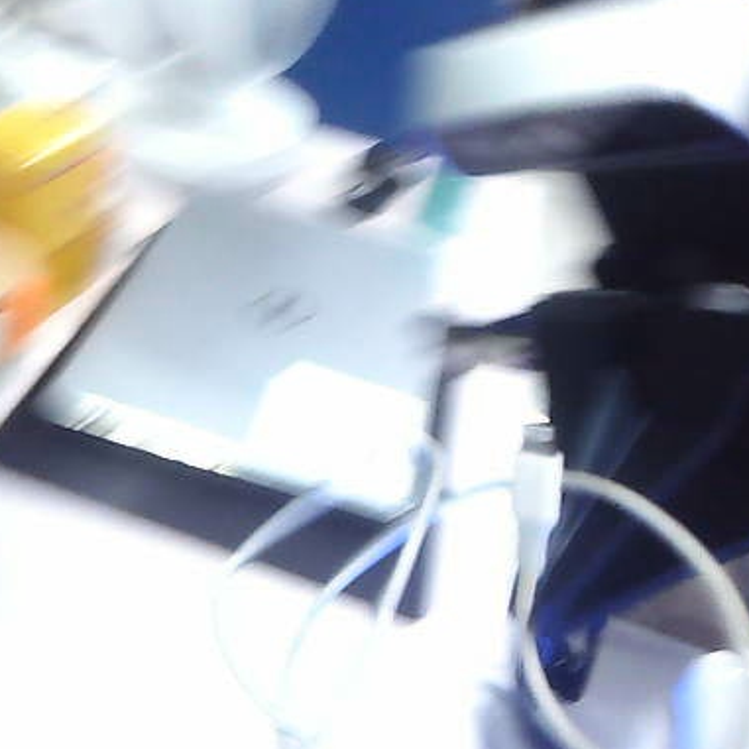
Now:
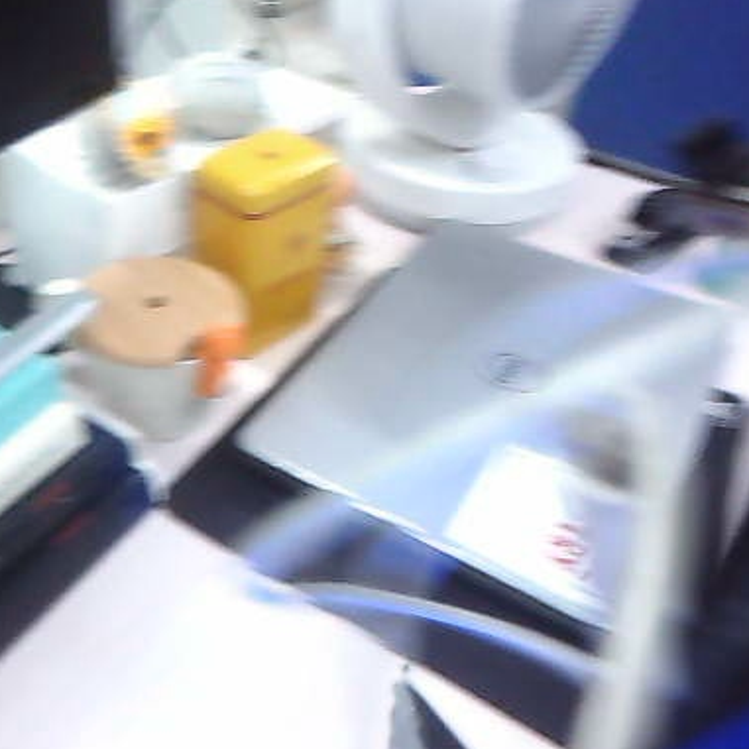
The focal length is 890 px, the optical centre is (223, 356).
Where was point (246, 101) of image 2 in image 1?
[14, 67]
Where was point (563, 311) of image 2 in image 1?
[316, 250]
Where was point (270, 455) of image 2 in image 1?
[84, 395]
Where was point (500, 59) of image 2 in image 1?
[241, 27]
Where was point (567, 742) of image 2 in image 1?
[367, 596]
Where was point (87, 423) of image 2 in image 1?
out of view
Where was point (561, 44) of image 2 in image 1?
[288, 14]
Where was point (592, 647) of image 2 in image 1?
[377, 519]
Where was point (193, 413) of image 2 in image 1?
[4, 367]
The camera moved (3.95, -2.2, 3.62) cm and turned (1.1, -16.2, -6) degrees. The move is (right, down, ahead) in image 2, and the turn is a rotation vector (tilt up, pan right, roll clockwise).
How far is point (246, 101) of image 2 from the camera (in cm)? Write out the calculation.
Same point in image 1: (14, 67)
Lens distortion: small
With the camera's turn undone = (14, 67) rotated by (-1.1, 16.2, 6) degrees = (299, 85)
Disparity in x = 299 - 246 = 53 px
Pixels from centre = 299 - 223 = 76 px
Depth = (focal length × move right - pixels from centre × move ahead) / disparity = (890 × 3.95 - 76 × 3.62) / 53 = (3515.5 - 275.12) / 53 = 3240.38 / 53 = 61.1 cm
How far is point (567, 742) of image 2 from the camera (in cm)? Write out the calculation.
Same point in image 1: (367, 596)
Lens distortion: small
With the camera's turn undone = (367, 596) rotated by (-1.1, 16.2, 6) degrees = (616, 666)
Disparity in y = 666 - 742 = -76 px
Pixels from centre = 666 - 356 = 310 px
Depth = (focal length × move down - pixels from centre × move ahead) / disparity = (890 × (-2.2) - 310 × 3.62) / (-76) = (-1958 - 1122.2) / (-76) = -3080.2 / (-76) = 40.5 cm
